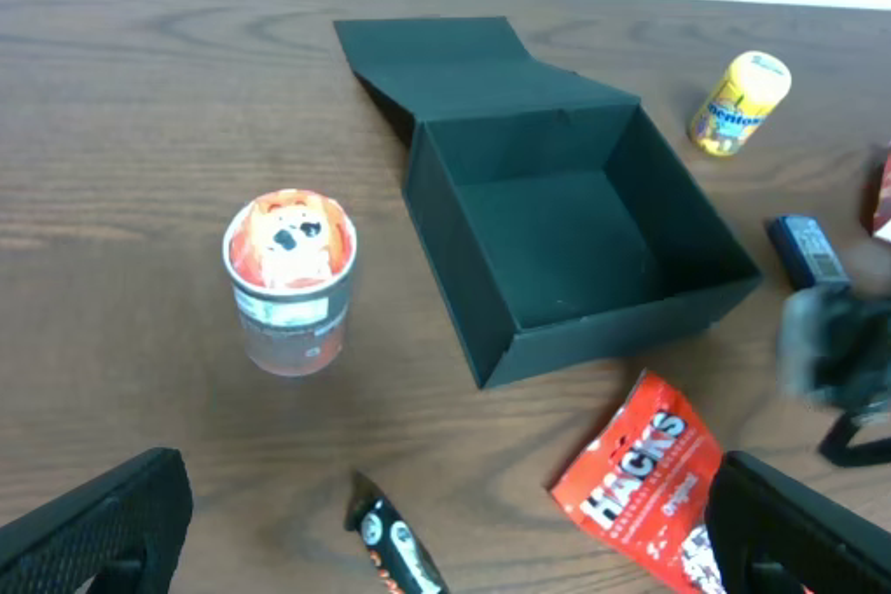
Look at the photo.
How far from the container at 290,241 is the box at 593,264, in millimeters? I'd say 258 millimeters.
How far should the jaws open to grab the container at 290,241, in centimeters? 6.3 centimeters or so.
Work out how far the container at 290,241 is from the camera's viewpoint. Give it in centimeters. Somewhere near 30.8 centimeters.
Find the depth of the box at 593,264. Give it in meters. Approximately 0.464 meters.
